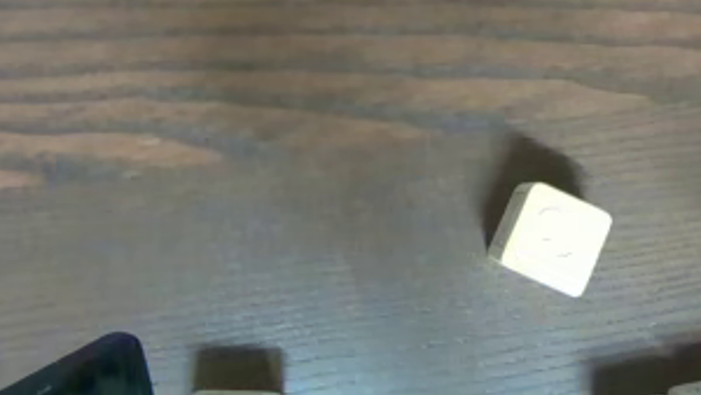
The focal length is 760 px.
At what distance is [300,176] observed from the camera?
28.3 centimetres

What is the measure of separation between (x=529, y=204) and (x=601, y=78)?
2.62 inches

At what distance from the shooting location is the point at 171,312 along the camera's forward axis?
28.5 centimetres

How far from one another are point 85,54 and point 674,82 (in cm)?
21.8

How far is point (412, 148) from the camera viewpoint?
0.925 feet

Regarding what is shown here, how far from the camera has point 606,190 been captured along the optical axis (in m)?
0.279

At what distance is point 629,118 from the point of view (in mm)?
279

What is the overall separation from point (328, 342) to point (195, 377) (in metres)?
0.046

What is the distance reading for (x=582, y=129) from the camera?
28.0 cm

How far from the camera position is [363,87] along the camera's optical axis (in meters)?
0.283

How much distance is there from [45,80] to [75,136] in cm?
2.2

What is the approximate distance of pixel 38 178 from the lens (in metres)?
0.286

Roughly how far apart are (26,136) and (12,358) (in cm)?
7.4

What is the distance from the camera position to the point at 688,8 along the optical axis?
0.913 ft

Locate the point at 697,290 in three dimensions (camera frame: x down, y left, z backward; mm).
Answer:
(37, -133, -278)

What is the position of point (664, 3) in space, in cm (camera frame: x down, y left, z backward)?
(-7.6, -12.4, -27.9)

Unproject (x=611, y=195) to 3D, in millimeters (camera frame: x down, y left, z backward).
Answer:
(0, -99, -279)
